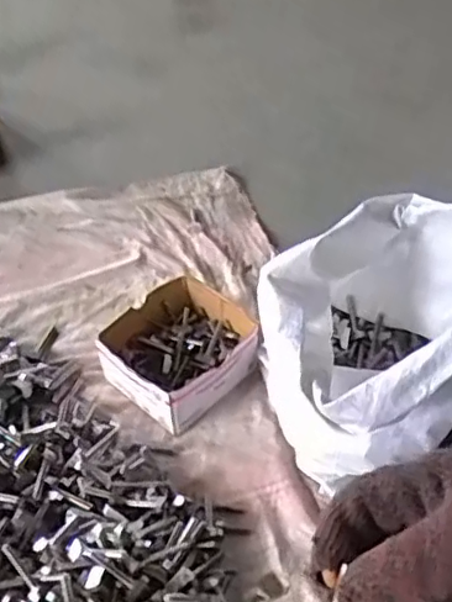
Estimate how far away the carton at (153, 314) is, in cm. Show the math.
Endpoints: (125, 397), (233, 302)
Actual size: about 17.7 cm
Size in the image = sqrt((233 - 125)^2 + (397 - 302)^2) = 144 px
Focal length: about 690 px
Depth = focal length * actual size / size in the image = 690 * 17.7 / 144 = 84.8 cm
